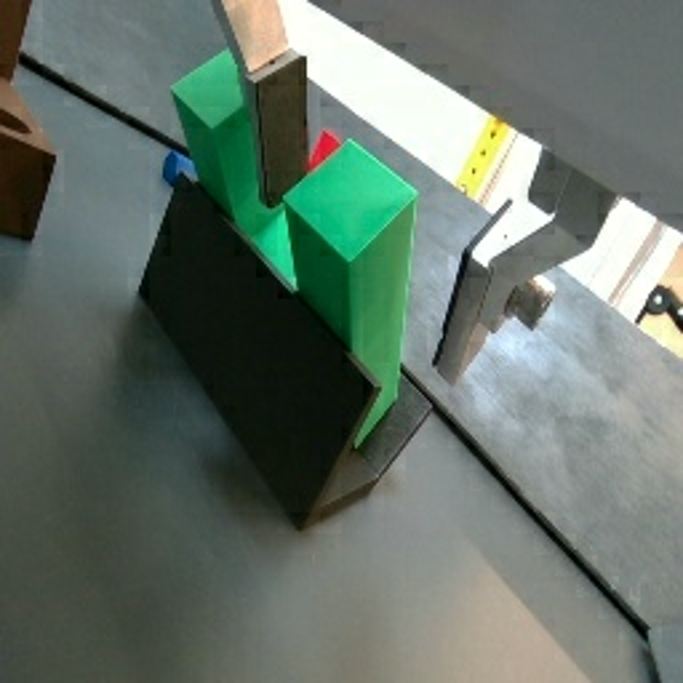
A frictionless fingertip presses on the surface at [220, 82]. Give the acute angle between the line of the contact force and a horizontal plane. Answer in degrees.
38
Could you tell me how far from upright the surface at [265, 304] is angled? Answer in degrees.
1
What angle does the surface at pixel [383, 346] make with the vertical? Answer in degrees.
2
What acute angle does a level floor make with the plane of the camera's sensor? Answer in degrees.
76
